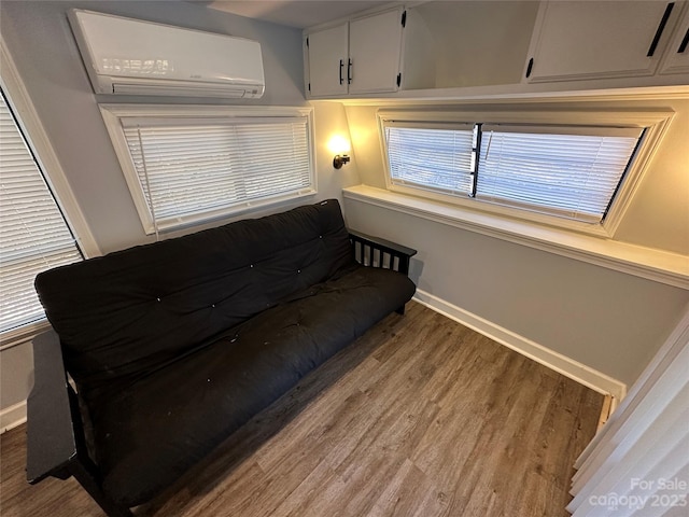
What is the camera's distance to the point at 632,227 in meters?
1.55

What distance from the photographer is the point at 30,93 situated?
1.21 meters

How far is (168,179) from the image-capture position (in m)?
1.69

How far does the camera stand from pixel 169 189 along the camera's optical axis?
5.62 ft

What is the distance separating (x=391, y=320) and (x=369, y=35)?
1983mm

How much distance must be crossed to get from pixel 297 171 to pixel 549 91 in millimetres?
1700

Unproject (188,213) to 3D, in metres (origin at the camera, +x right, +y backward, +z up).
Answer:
(-1.02, -1.83, 0.29)

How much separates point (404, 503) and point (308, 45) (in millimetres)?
2719

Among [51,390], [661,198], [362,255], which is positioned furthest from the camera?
[362,255]

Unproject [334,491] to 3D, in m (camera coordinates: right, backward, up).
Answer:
(-0.05, -1.31, -1.09)

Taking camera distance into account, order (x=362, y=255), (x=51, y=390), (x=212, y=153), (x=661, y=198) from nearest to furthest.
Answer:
(x=51, y=390) → (x=661, y=198) → (x=212, y=153) → (x=362, y=255)

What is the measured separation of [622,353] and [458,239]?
115cm

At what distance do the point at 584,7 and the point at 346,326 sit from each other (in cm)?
177

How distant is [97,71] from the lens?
1253 millimetres

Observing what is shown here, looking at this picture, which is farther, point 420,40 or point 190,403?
point 420,40

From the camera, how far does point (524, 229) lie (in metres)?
1.82

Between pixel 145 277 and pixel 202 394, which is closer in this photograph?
pixel 202 394

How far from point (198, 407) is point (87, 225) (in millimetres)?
1120

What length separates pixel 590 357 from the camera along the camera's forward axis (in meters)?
1.77

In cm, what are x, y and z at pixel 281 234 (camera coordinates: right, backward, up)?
(-45, -202, 17)

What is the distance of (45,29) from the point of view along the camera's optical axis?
1.19 meters

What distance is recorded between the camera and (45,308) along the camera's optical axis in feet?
4.20

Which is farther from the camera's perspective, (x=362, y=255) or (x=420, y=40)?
(x=362, y=255)
